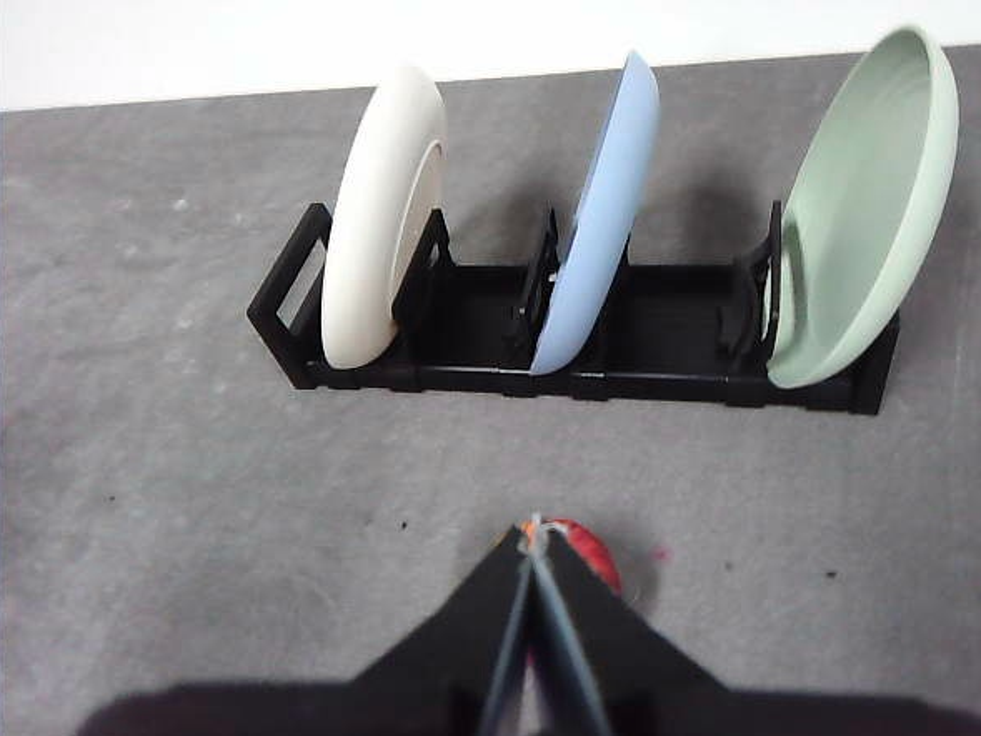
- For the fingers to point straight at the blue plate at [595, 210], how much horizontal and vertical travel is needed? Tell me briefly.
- 0.027 meters right and 0.024 meters up should do it.
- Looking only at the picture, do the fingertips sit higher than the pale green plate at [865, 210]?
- No.
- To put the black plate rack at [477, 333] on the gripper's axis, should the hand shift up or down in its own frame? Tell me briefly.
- Move the gripper down.
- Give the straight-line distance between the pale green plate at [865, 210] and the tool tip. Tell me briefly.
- 0.377 meters, roughly.
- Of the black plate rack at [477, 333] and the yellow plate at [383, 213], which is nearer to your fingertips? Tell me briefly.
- The yellow plate.
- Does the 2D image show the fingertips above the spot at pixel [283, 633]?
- Yes.
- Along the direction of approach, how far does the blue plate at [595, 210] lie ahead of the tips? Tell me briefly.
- It's 0.264 meters.
